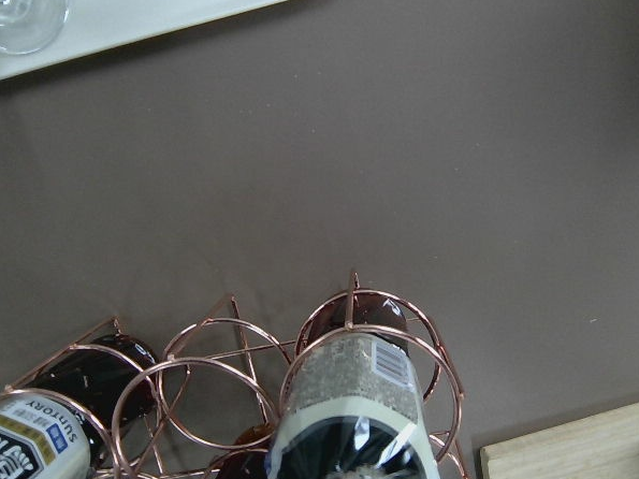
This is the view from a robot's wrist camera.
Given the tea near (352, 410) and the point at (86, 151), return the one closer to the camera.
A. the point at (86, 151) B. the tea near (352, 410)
B.
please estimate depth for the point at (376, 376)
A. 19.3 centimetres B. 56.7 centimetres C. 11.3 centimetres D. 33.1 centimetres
A.
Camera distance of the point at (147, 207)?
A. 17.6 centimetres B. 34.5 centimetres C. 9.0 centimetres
B.
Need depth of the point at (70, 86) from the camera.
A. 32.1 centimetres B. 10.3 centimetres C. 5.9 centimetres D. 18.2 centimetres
A.
